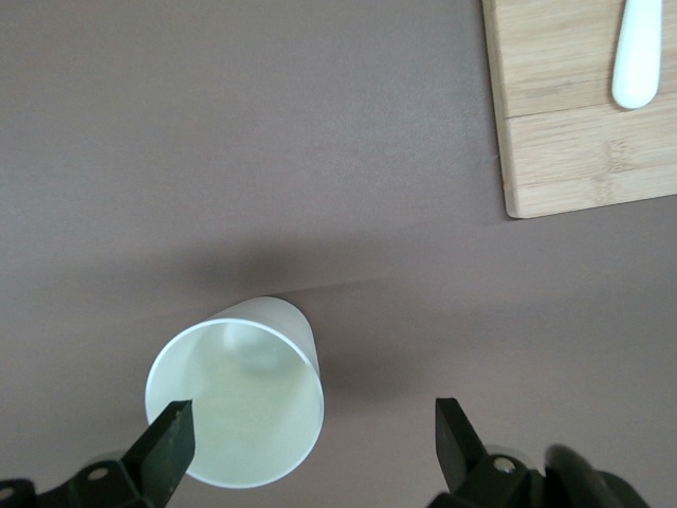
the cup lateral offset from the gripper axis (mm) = left by 46
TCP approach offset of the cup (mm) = 82
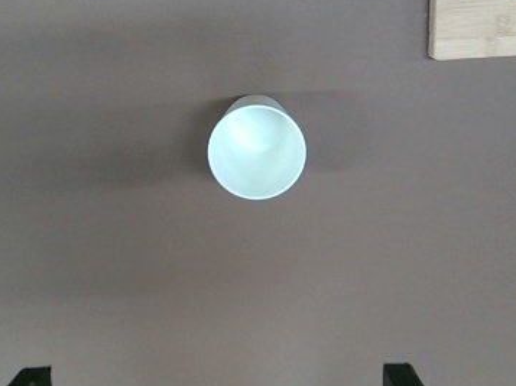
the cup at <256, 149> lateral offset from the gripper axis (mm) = right by 15
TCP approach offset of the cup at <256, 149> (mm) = 325
